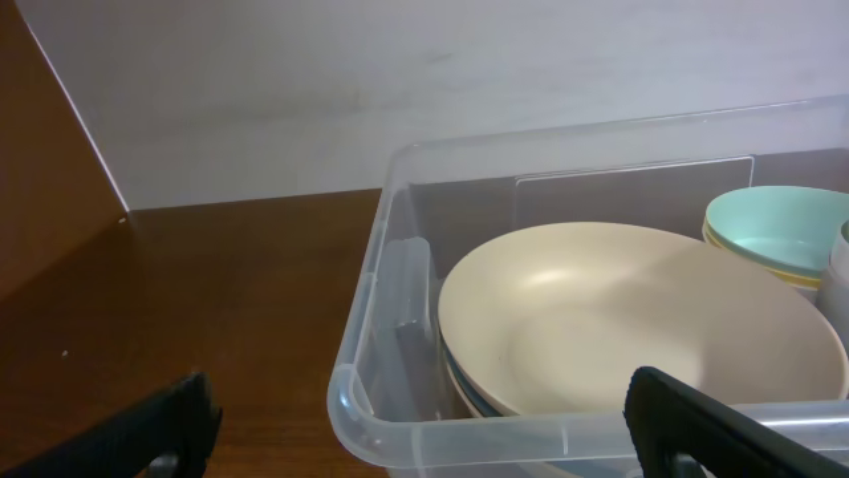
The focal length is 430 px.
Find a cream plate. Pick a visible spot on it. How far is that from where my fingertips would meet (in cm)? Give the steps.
Where the fingertips would meet: pixel (421, 392), depth ≈ 9.5 cm
Cream plate: pixel (579, 300), depth ≈ 32.2 cm
Ahead = object depth - fingertip depth = 32.2 - 9.5 = 22.7 cm
Right of the fingertips ≈ 11.5 cm
Down from the fingertips ≈ 1.1 cm
Total distance = √(ahead² + right² + down²) = √(22.7² + 11.5² + 1.1²) = 25.5 cm
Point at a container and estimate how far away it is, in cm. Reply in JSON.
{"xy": [638, 171], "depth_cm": 35.2}
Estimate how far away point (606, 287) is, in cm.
32.2
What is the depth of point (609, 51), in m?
0.519
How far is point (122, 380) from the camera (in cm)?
34.9
